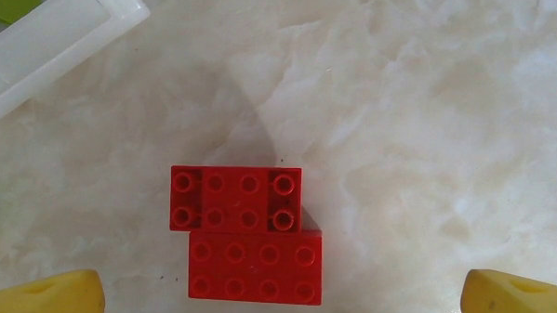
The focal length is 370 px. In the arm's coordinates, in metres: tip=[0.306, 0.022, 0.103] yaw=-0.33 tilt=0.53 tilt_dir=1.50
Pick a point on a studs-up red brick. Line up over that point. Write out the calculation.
Studs-up red brick: pixel (253, 254)
Spot straight below the gripper: (306, 237)
Error right in the image ~ -0.024 m
Error up in the image ~ -0.007 m
Image right, in the arm's axes = (cos(yaw), sin(yaw)) = (cos(-0.33), sin(-0.33)) = (0.946, -0.324)
Image up, in the arm's axes = (-sin(yaw), cos(yaw)) = (0.324, 0.946)
Move = error right * image right + error up * image up = -0.024 * (0.946, -0.324) + (-0.007) * (0.324, 0.946) = (-0.025, 0.001) m
Target = tip + move = (0.306, 0.022) + (-0.025, 0.001) = (0.281, 0.023) m
Distance to move = sqrt((-0.025)**2 + 0.001**2) = 0.025 m
Already lined up (within 0.02 m)? 0.025 >= 0.02, so no
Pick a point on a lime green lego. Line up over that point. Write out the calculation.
Lime green lego: pixel (8, 2)
Spot straight below the gripper: (306, 237)
Error right in the image ~ -0.152 m
Error up in the image ~ 0.119 m
Image right, in the arm's axes = (cos(yaw), sin(yaw)) = (cos(-0.33), sin(-0.33)) = (0.946, -0.324)
Image up, in the arm's axes = (-sin(yaw), cos(yaw)) = (0.324, 0.946)
Move = error right * image right + error up * image up = -0.152 * (0.946, -0.324) + 0.119 * (0.324, 0.946) = (-0.105, 0.162) m
Target = tip + move = (0.306, 0.022) + (-0.105, 0.162) = (0.201, 0.184) m
Distance to move = sqrt((-0.105)**2 + 0.162**2) = 0.193 m
Already lined up (within 0.02 m)? 0.193 >= 0.02, so no
